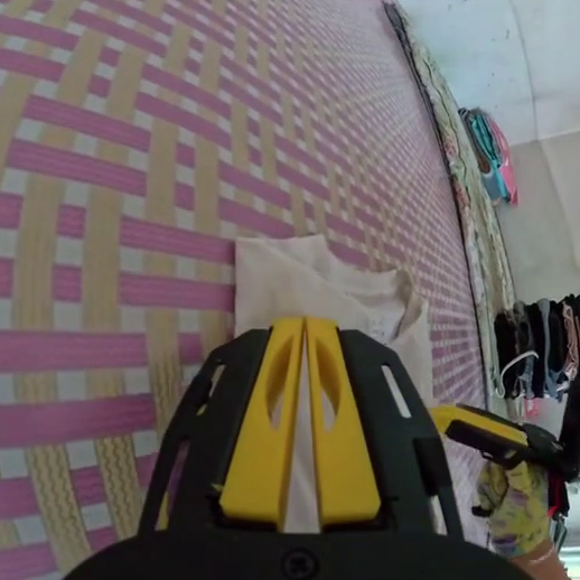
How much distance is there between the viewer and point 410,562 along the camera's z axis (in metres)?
0.040

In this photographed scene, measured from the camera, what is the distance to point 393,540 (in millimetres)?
44

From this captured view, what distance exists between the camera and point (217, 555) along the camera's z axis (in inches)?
1.70

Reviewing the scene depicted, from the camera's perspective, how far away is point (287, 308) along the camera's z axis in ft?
0.761

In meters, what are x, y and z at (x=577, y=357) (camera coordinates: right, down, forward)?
(0.936, 0.199, 0.747)

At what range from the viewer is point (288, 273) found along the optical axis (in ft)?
0.794

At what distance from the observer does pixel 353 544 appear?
0.145 feet

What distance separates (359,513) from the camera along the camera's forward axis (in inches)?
2.19

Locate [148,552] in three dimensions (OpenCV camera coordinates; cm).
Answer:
(-2.8, 4.8, 4.3)

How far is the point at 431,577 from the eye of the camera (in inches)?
1.44

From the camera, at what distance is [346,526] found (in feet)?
0.179

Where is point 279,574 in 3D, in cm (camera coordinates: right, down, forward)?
(-0.3, 4.8, 4.0)
